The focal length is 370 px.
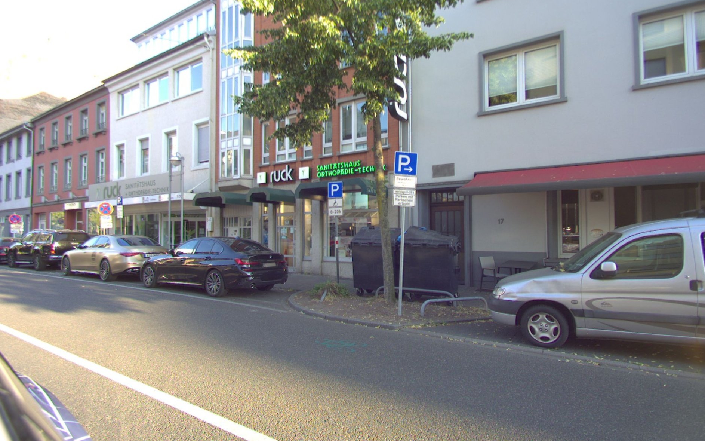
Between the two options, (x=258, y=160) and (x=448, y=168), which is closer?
(x=448, y=168)

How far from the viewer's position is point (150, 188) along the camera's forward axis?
16.6 meters

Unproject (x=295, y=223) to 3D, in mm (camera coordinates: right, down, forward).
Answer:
(-2040, 105, 13410)

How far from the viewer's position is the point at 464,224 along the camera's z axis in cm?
1050

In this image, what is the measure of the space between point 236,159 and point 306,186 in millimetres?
6605

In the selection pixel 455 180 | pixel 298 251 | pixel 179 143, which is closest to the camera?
pixel 455 180

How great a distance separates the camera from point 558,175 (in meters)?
7.94

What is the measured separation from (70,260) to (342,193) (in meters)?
11.0

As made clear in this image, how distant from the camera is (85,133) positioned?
23706 millimetres

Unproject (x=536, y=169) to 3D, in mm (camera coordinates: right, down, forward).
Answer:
(4483, -1213, 9161)

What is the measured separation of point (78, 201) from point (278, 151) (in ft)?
55.7

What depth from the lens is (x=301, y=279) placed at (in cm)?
1213

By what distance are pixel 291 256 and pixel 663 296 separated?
10973mm

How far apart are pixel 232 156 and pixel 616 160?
12503 millimetres

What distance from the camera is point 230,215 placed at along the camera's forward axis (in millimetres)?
15542

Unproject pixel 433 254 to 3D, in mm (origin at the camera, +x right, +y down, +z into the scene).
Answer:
(1731, 710, 8019)

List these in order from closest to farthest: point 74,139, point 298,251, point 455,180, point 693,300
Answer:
point 693,300, point 455,180, point 298,251, point 74,139

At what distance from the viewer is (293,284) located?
1128 centimetres

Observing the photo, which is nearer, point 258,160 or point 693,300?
point 693,300

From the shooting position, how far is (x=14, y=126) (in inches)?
1335

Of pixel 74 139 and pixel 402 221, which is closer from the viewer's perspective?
pixel 402 221

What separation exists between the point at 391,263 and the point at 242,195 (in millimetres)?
9041

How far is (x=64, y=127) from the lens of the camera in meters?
24.9
